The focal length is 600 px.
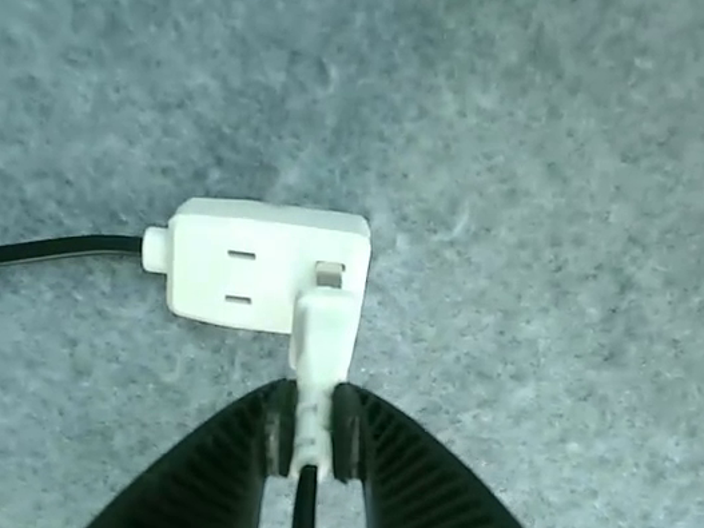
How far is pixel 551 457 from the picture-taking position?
159mm

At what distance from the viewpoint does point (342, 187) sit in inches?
5.12

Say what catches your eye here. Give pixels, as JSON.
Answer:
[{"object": "small white two-prong plug", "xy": [318, 330]}, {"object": "white rectangular plastic outlet block", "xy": [253, 269]}]

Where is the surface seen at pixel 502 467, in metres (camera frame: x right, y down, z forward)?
(0.041, 0.055, 0.161)

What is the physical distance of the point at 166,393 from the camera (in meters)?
0.16

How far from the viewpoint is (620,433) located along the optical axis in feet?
0.51

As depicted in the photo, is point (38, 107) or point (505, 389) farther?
point (505, 389)

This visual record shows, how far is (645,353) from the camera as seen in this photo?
0.14m

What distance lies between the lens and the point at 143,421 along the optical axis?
0.527ft

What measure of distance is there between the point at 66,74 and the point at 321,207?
2.27 inches

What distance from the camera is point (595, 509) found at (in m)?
0.17

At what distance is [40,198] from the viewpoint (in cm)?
13.5

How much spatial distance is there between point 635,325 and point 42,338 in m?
0.14

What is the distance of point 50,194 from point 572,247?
11.6cm

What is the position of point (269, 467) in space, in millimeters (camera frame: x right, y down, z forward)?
(-15, 37, 110)

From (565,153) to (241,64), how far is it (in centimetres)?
6.8

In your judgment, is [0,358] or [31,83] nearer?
[31,83]
